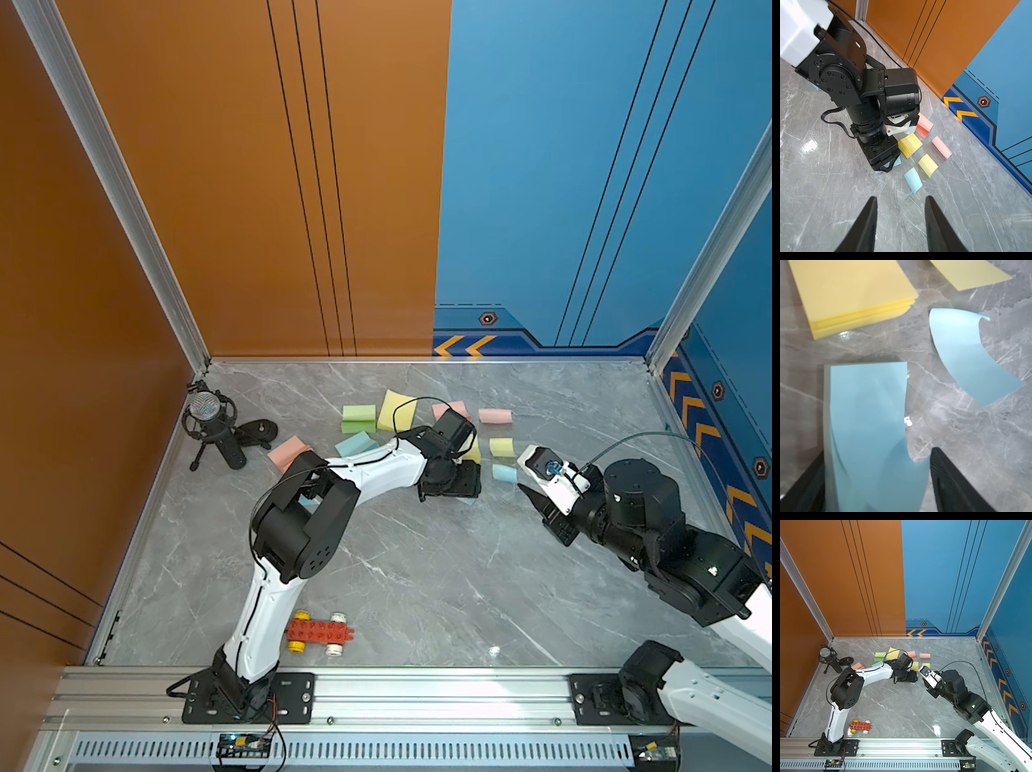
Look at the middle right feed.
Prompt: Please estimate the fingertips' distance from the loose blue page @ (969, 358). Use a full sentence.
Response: The straight-line distance between the gripper tips and the loose blue page @ (969, 358) is 0.099 m.

